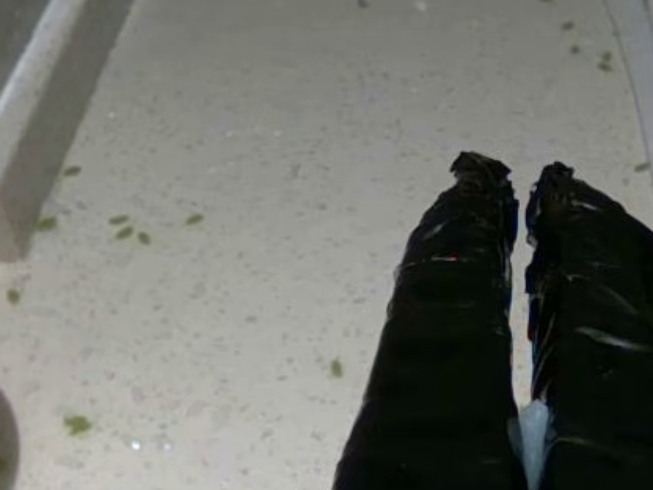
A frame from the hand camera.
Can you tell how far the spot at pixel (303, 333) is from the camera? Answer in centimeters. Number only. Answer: 40.5
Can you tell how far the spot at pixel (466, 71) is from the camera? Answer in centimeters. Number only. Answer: 52.3
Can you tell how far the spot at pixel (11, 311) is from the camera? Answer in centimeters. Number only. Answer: 42.0
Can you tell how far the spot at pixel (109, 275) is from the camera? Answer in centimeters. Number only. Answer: 43.0
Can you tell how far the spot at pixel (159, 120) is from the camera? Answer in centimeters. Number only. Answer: 50.3
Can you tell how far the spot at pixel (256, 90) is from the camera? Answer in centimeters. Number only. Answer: 51.8
